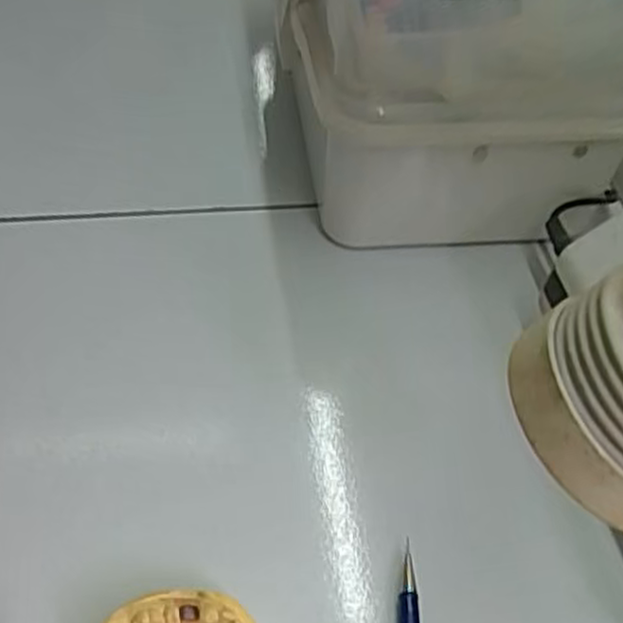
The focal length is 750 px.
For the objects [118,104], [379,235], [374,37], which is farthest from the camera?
[118,104]

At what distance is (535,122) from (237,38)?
1.518ft

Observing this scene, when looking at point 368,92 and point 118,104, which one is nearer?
point 368,92

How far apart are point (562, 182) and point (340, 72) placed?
116mm

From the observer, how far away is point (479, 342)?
427 mm

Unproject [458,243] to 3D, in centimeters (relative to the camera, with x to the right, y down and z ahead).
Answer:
(7.3, -3.1, 39.5)

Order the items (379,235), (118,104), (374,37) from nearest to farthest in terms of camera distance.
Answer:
(374,37) < (379,235) < (118,104)

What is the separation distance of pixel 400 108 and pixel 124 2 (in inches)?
21.30

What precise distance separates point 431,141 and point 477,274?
0.287ft

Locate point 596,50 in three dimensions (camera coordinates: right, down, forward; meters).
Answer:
(0.115, -0.102, 0.339)

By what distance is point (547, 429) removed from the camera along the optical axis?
0.573 feet

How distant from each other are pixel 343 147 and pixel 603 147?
11.6cm

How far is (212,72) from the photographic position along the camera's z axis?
0.797 metres

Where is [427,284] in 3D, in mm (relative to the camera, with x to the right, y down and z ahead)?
(61, -11, 416)

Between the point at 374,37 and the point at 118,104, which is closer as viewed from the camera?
the point at 374,37

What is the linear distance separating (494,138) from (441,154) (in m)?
0.023

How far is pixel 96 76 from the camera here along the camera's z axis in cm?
90.9

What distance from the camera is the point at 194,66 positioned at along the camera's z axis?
800 millimetres

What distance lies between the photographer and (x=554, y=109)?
0.345 metres

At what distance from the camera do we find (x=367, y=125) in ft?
1.118

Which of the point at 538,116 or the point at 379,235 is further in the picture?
the point at 379,235

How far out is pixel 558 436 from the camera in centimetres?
17.3

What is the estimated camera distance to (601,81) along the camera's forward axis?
0.344m
